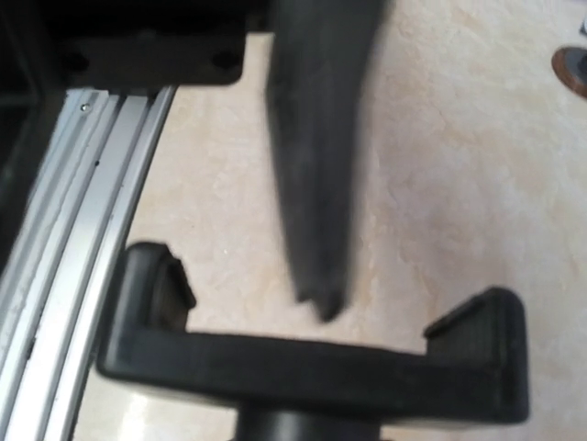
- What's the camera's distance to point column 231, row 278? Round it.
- 34 centimeters
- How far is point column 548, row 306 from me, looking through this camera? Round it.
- 33 centimeters
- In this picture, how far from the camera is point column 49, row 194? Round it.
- 37 centimeters
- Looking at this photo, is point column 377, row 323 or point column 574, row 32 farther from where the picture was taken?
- Point column 574, row 32
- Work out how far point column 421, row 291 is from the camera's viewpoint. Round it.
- 33 centimeters
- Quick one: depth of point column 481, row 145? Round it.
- 41 centimeters
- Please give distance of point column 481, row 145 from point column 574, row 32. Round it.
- 27 centimeters
